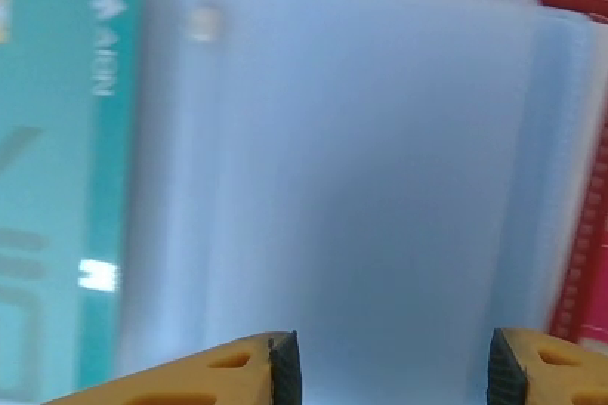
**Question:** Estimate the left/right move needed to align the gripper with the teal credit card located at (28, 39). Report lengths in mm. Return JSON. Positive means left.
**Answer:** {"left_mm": 66}

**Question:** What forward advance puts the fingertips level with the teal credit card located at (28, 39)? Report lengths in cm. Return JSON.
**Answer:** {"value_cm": 3.1}

